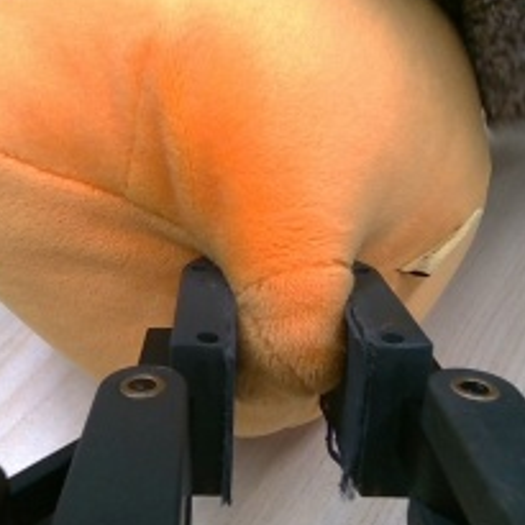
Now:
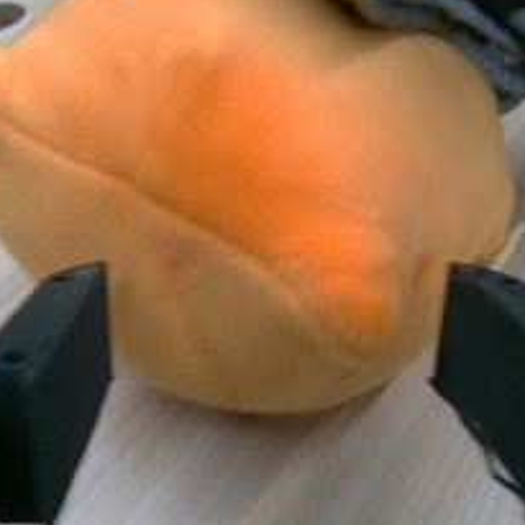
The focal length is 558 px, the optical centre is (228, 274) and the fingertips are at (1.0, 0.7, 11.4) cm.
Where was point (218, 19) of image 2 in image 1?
out of view
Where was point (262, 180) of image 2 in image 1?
[235, 188]
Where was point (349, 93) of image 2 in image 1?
[321, 74]
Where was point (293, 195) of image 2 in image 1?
[265, 205]
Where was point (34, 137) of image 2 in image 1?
out of view
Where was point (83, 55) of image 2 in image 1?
[34, 49]
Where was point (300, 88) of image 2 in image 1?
[269, 72]
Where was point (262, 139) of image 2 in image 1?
[232, 140]
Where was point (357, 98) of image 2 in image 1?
[329, 80]
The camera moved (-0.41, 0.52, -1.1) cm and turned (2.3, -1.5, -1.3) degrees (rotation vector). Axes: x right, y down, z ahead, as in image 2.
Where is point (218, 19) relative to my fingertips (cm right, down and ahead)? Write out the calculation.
Same point in image 1: out of view, so can't triangulate
Depth by eye ≈ 10.6 cm
Right of the camera = (x - centre x) × depth / focal length = (218 - 228) × 10.6 / 558 = -0.2 cm
Down from the camera = (y - centre y) × depth / focal length = (19 - 274) × 10.6 / 558 = -4.8 cm
Offset = (right, down, depth) - fingertips = (-0.2, -4.8, 10.6) - (1.0, 0.7, 11.4) = (-1.2, -5.5, -0.8) cm
If I closed now, would that point be between the fingertips? no
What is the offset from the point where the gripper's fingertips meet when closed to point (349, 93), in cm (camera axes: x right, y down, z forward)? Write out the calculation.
Same point in image 1: (321, 74)
Lens distortion: small
Corrected for the turn = (321, 74) rotated by (-2.3, 1.5, 1.3) degrees = (339, 100)
Disparity in x = 339 - 349 = -10 px
Pixels from centre = 339 - 228 = 111 px
Depth = (focal length × move right - pixels from centre × move ahead) / disparity = (558 × (-0.41) - 111 × (-1.1)) / (-10) = (-228.78 - (-122.1)) / (-10) = -106.68 / (-10) = 10.7 cm
Right of the camera = (x - centre x) × depth / focal length = (349 - 228) × 10.7 / 558 = 2.3 cm
Down from the camera = (y - centre y) × depth / focal length = (93 - 274) × 10.7 / 558 = -3.5 cm
Offset = (right, down, depth) - fingertips = (2.3, -3.5, 10.7) - (1.0, 0.7, 11.4) = (1.3, -4.2, -0.7) cm
If I closed now, would that point be between the fingertips? no
